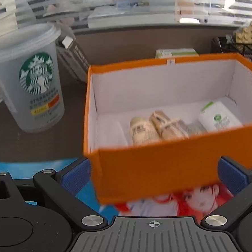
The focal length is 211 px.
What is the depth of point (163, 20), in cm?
46.0
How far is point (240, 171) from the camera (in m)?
0.102
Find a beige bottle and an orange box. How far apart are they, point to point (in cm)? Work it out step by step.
Beige bottle: pixel (143, 129), depth ≈ 31.0 cm
Orange box: pixel (183, 167), depth ≈ 22.4 cm
Gap in the image plane ≈ 5.9 cm
Depth gap = 31.0 - 22.4 = 8.6 cm
Total distance = √(gap in the image plane² + depth gap²) = √(5.9² + 8.6²) = 10.4 cm
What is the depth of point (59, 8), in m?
0.404
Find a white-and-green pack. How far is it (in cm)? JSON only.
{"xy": [219, 116], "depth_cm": 34.4}
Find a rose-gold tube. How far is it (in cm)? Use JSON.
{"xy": [167, 125], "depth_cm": 31.5}
